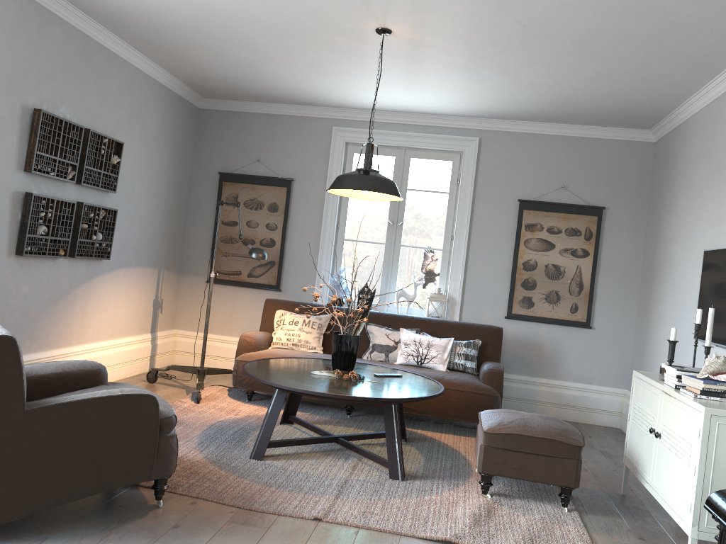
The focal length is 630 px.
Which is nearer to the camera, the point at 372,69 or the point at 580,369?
the point at 372,69

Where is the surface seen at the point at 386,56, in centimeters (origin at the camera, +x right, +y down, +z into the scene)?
(17, -153, 455)

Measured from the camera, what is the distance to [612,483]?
4024mm

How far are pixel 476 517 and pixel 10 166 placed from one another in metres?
3.45

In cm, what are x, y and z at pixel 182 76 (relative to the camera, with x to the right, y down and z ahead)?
(-163, -173, 569)

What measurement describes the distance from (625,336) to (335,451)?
10.5 feet

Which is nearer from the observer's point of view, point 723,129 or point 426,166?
point 723,129

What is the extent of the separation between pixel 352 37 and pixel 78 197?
7.62 feet

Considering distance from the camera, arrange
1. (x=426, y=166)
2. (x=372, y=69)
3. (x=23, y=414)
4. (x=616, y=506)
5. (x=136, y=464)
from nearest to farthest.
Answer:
(x=23, y=414) < (x=136, y=464) < (x=616, y=506) < (x=372, y=69) < (x=426, y=166)

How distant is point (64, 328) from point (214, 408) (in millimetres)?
1258

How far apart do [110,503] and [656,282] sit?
4.47 m

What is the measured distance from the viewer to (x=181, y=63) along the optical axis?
17.3 ft

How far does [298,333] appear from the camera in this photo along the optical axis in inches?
212

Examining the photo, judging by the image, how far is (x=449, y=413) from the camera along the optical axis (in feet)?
15.4

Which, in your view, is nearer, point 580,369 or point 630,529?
point 630,529

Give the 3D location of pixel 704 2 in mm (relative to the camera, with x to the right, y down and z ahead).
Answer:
(1745, -1358, 3215)

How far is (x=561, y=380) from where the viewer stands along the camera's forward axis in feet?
19.3

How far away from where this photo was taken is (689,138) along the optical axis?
488 centimetres

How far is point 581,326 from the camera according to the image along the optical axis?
229 inches

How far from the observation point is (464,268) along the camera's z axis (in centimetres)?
600

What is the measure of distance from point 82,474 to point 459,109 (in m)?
4.41

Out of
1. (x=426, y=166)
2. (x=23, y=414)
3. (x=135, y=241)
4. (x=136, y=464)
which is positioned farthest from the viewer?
(x=426, y=166)

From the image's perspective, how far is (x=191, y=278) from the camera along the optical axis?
6467mm
